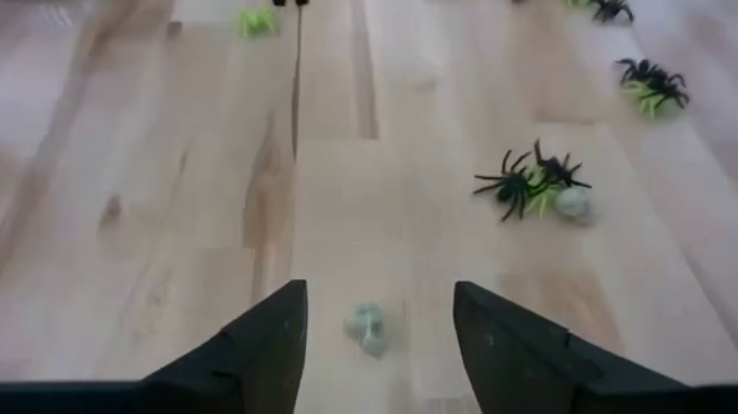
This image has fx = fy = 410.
(1) Does the TCP fall short of the green spider at pixel 257,19 after 50 cm along its heading? Write 1 for yes and 0 for no.
Solution: 0
(2) Which way should you move, and how far in each direction, so you point directly at the green spider at pixel 257,19? A rough figure will do.
Solution: left: 7 cm, up: 9 cm
(3) Relative to my fingertips, how far to the side is the small black spider at pixel 643,72? A rough figure will do.
Solution: right: 17 cm
